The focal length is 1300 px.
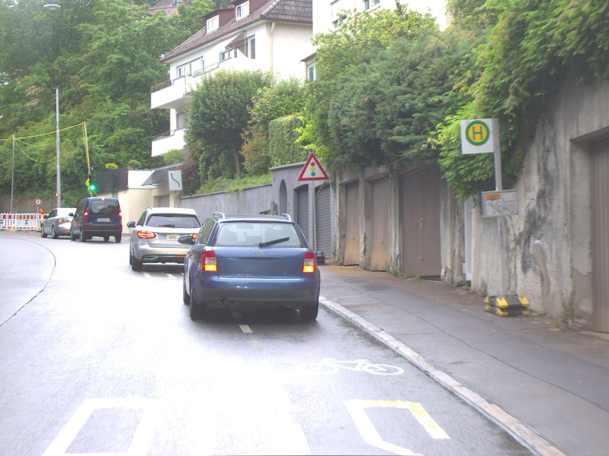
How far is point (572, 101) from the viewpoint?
52.8ft

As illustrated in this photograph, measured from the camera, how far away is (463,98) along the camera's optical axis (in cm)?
2090

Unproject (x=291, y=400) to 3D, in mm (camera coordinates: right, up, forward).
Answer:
(-102, -1371, 10441)

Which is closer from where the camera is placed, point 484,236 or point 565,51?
point 565,51

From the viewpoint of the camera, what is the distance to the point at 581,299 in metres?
15.7

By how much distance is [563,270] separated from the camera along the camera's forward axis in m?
16.4

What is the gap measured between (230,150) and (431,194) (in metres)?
31.7

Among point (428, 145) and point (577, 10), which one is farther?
point (428, 145)

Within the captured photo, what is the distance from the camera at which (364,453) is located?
8.17 m

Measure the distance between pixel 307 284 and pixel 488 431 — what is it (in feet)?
25.5

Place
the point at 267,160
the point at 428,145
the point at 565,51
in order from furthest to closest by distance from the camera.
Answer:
1. the point at 267,160
2. the point at 428,145
3. the point at 565,51

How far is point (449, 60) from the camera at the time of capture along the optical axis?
21.5 meters

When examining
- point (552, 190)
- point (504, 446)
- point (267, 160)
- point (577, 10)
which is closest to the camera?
point (504, 446)

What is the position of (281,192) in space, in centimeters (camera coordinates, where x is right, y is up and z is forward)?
(-74, 115, 4297)

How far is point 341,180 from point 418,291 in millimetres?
11367

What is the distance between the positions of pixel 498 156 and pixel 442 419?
8.91 meters

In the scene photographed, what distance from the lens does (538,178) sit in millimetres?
17617

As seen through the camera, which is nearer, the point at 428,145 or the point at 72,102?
the point at 428,145

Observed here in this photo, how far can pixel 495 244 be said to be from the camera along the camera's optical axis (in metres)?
20.0

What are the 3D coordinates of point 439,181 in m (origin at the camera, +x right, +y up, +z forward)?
(2.51, 0.86, 24.17)

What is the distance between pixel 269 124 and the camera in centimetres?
4957

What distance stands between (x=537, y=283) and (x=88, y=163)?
62.3 m

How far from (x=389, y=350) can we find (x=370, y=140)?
10661 millimetres
